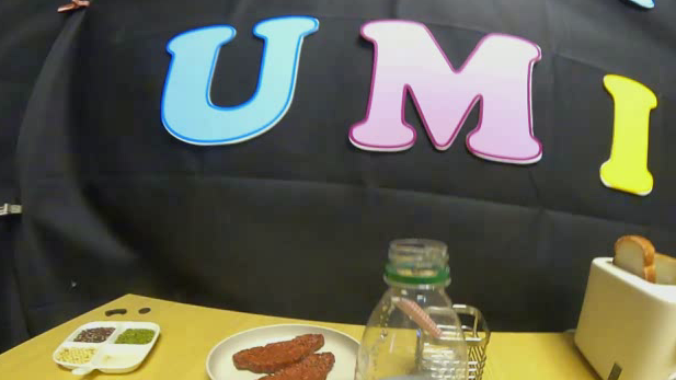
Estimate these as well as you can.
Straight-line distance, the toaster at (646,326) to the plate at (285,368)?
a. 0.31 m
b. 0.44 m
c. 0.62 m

b.

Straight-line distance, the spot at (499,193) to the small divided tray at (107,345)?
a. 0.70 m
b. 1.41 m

a.

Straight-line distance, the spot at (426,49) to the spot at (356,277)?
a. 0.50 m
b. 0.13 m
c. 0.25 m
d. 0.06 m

a.

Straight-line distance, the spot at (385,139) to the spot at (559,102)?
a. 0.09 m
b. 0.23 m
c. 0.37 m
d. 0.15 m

c.

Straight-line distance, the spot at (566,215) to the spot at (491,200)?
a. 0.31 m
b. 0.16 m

b.

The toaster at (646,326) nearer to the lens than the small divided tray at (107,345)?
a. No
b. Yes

b.

